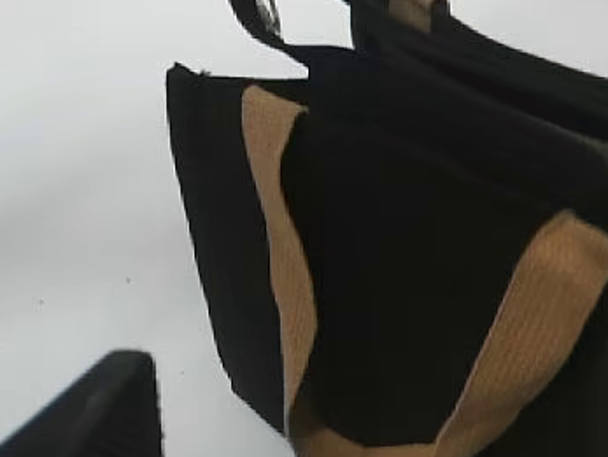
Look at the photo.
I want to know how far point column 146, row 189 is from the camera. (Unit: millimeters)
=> Somewhere near 579 millimeters.
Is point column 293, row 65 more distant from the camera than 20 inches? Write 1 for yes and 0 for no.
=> 1
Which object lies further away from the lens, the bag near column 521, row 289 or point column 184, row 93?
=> Point column 184, row 93 lies farther out.
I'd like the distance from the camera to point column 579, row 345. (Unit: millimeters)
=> It's 252 millimeters away.
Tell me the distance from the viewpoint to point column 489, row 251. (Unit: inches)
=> It's 10.5 inches away.
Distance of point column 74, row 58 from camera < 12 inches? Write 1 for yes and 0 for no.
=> 0
